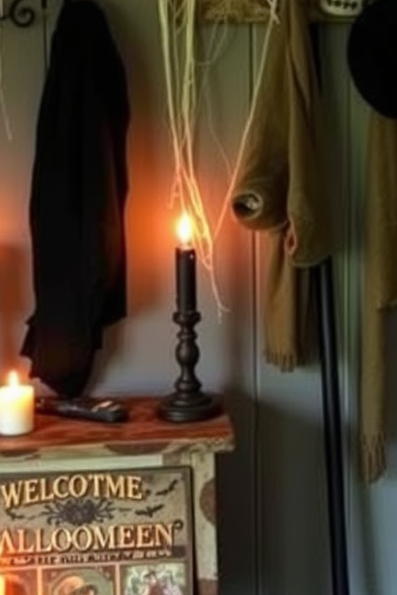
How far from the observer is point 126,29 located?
2.52 metres

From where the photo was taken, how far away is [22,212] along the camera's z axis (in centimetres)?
255

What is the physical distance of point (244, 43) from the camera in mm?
2541

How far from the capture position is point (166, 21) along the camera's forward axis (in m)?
2.51

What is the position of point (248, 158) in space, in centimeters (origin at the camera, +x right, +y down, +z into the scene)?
(9, -25, 248)

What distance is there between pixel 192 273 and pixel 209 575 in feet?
1.71

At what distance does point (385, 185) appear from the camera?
253 centimetres

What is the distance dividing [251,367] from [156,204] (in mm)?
364

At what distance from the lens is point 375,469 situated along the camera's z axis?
2.63 meters

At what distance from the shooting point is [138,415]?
8.08 feet

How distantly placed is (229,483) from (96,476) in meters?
0.41

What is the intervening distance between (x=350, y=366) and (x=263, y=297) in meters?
0.22

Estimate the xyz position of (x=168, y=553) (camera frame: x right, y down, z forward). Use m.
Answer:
(-0.05, 0.44, 2.36)

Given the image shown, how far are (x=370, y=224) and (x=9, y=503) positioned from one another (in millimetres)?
825

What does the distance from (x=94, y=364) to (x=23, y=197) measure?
1.11 feet

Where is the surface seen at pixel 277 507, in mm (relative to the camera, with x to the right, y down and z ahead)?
(155, 412, 2682)

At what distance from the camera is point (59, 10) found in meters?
2.50

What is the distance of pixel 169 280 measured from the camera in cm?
260
